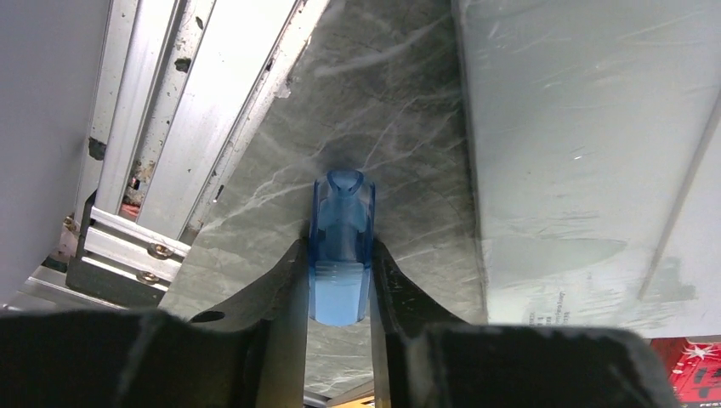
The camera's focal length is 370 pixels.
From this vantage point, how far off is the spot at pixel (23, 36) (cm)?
10.8 centimeters
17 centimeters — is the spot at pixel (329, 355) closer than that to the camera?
no
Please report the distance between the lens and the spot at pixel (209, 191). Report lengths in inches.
6.3 inches
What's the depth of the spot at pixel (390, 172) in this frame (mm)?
124 millimeters
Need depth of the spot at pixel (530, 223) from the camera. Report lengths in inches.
4.3 inches
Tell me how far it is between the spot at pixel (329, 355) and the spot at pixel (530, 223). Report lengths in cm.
15.8 centimeters
